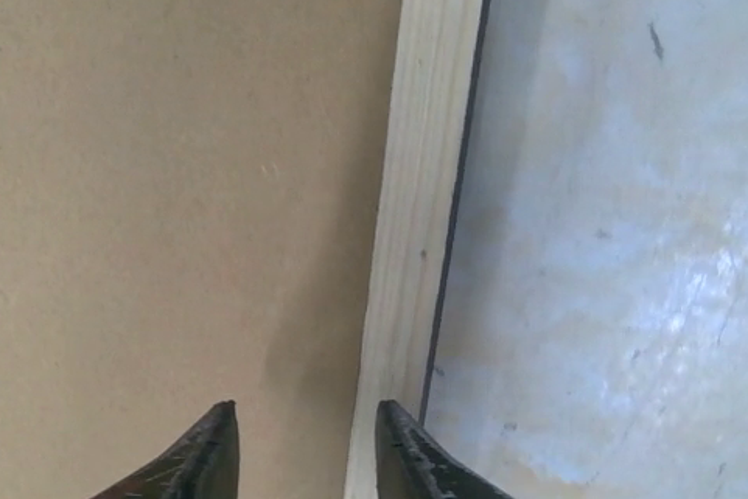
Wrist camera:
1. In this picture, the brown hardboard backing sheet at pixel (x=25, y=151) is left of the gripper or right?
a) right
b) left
b
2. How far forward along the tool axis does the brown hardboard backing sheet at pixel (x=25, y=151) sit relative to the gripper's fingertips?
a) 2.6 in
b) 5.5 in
a
